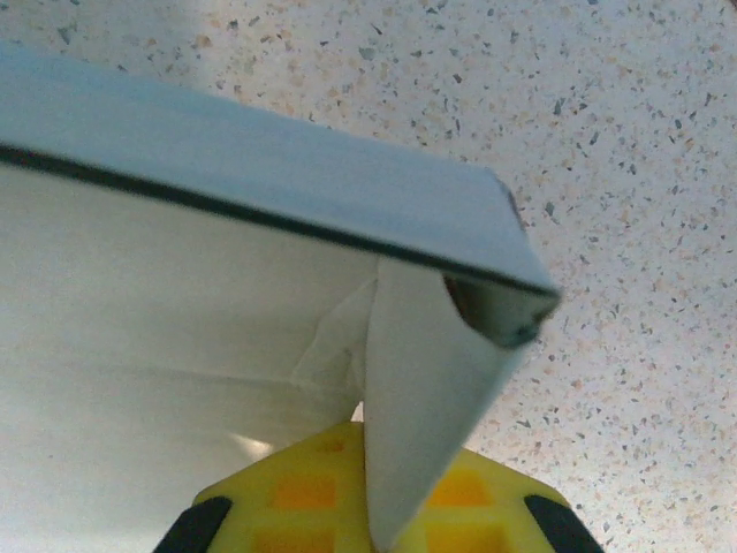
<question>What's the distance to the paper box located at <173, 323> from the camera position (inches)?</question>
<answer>Approx. 4.4in.</answer>
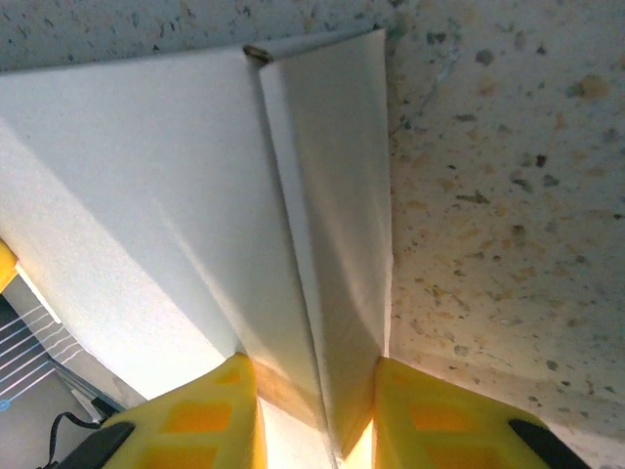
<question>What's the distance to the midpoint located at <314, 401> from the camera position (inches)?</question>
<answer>Approx. 3.3in.</answer>
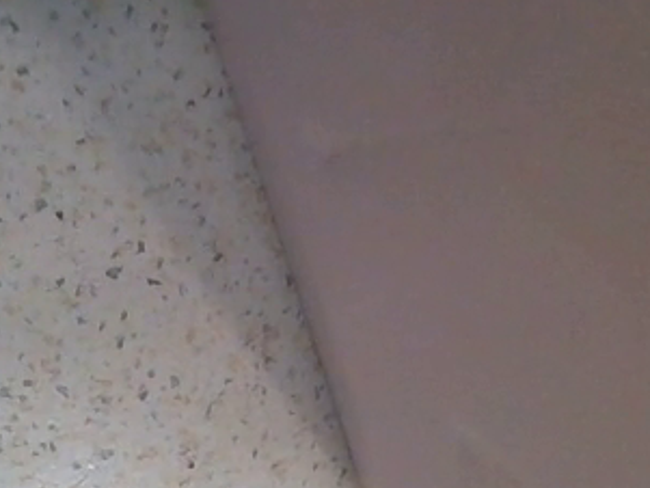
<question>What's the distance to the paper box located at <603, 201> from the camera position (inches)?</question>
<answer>Approx. 5.4in.</answer>
